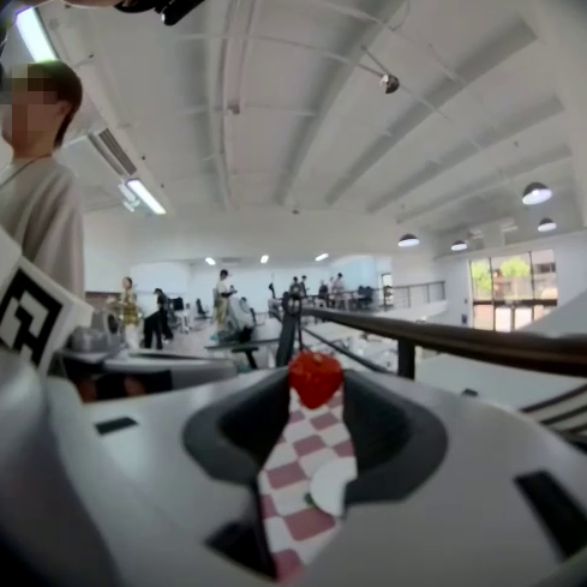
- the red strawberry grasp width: 2.5 cm
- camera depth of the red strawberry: 8.0 cm
